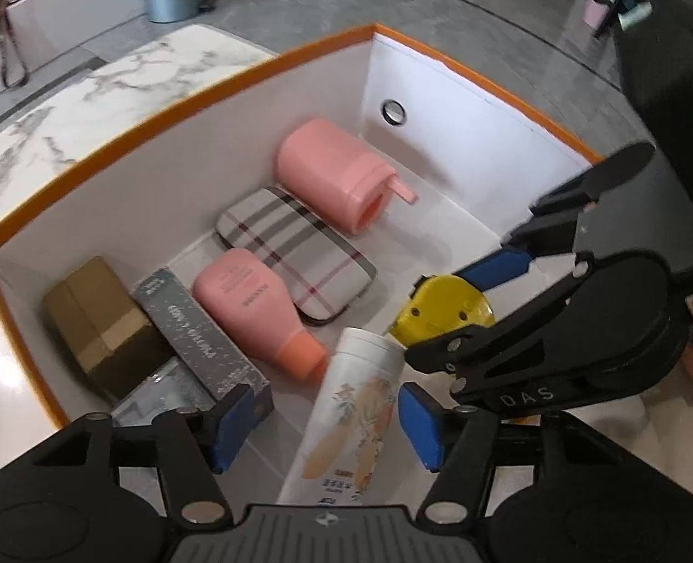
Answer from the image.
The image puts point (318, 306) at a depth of twenty-four centimetres.
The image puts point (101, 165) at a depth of seventeen centimetres.
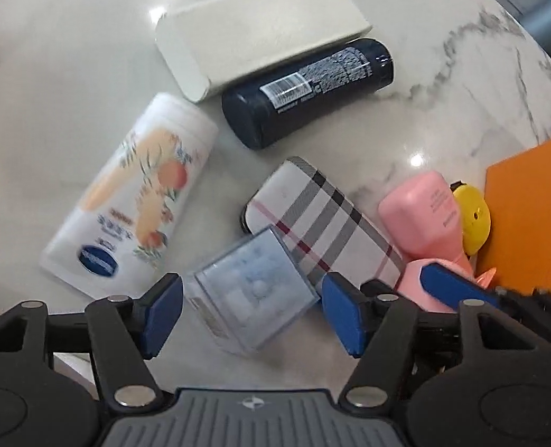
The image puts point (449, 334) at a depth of nine centimetres.
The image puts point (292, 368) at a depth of twenty-three centimetres.
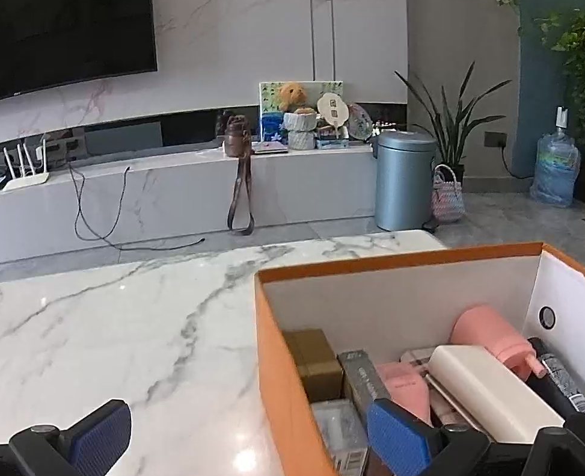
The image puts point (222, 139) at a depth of two hundred one centimetres.
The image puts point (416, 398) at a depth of thirty-one centimetres.
